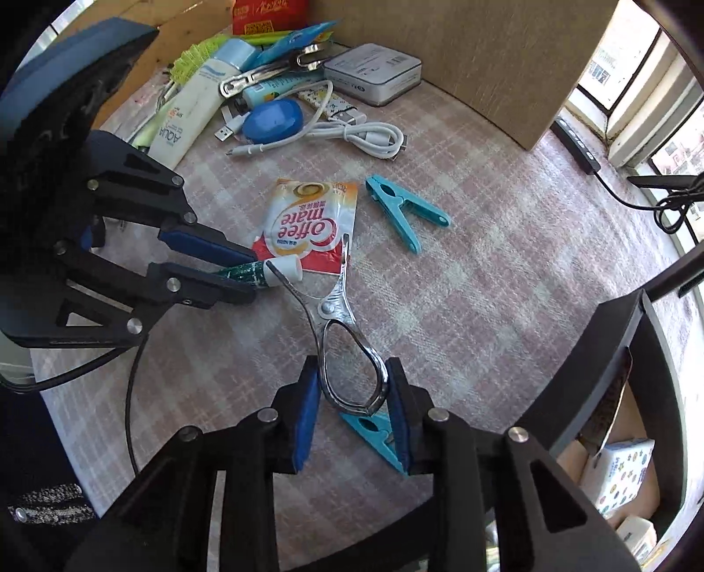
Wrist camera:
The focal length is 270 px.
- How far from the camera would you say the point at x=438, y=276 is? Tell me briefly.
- 14.9 centimeters, roughly.
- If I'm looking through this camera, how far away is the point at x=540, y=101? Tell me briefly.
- It's 12.3 centimeters away.
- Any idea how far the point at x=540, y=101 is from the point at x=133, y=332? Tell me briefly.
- Around 27.6 centimeters.
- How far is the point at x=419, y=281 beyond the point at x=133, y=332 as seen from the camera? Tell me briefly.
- Just about 6.7 centimeters.
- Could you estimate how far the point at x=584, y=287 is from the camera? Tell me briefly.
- It's about 13.9 centimeters away.
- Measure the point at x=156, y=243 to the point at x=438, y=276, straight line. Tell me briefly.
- ~20.8 centimeters
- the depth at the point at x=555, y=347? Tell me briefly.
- Roughly 13.3 centimeters.
